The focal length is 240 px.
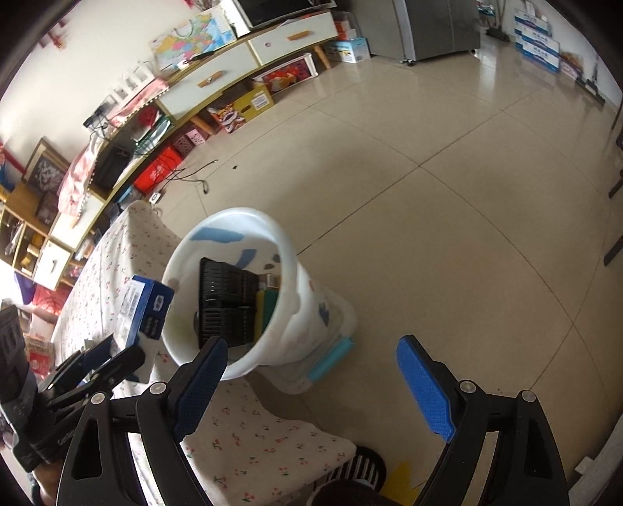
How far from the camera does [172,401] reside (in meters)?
0.06

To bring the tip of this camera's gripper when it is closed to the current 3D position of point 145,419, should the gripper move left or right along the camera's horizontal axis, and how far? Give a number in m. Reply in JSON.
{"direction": "left", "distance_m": 0.052}

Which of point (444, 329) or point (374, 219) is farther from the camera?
point (374, 219)

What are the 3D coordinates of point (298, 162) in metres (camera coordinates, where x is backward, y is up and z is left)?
(-0.706, 0.358, 0.048)

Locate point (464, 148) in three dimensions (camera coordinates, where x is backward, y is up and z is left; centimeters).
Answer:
(-54.7, 38.0, -45.9)

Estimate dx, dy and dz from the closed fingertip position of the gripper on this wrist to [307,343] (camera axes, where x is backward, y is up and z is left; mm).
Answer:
(-181, -55, 9)

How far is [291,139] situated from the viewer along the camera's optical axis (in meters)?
0.77

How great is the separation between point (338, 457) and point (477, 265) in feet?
1.49

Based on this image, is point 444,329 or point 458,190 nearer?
point 444,329

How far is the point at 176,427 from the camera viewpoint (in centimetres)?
5.4

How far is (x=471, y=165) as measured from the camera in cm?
52.0

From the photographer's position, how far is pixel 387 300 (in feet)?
1.55

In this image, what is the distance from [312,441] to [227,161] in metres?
0.96

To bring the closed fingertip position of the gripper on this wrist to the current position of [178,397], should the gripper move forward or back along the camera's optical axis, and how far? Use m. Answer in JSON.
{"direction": "back", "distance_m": 0.066}

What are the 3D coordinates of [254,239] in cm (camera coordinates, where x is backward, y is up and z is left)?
(-30.0, 4.5, 7.5)

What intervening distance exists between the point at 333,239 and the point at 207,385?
50.5 centimetres

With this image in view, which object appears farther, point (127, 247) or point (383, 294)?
point (383, 294)

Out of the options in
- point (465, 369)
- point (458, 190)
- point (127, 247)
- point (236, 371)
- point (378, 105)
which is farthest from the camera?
point (378, 105)

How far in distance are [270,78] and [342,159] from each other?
0.75 m

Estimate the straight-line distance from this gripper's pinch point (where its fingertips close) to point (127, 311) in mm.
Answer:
164

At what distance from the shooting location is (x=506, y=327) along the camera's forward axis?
14.44 inches

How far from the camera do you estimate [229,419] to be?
0.24 metres

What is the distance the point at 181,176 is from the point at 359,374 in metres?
1.09

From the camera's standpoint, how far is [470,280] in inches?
16.89

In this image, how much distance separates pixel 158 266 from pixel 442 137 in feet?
2.71

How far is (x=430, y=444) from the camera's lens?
33.4 centimetres

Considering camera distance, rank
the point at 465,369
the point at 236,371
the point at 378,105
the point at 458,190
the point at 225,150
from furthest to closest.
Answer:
the point at 225,150
the point at 378,105
the point at 458,190
the point at 465,369
the point at 236,371
